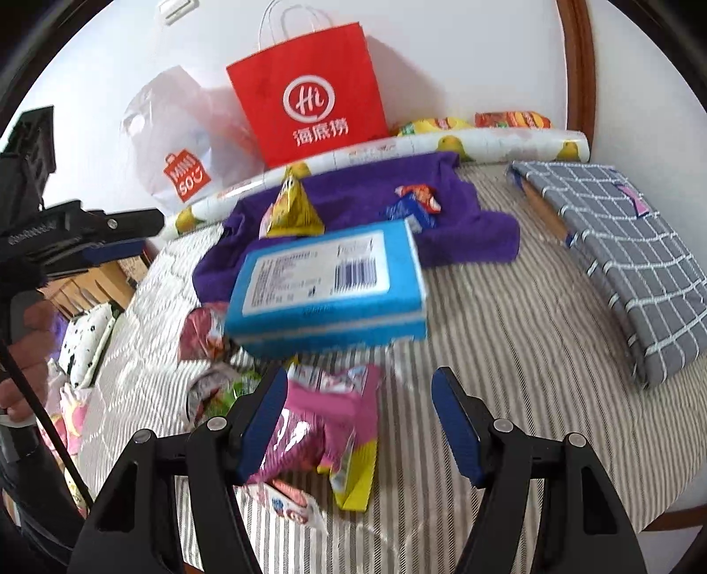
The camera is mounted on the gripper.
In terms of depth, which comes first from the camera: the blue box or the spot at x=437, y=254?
blue box
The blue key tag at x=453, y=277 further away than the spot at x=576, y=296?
not in this picture
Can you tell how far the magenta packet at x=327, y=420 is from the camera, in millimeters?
134
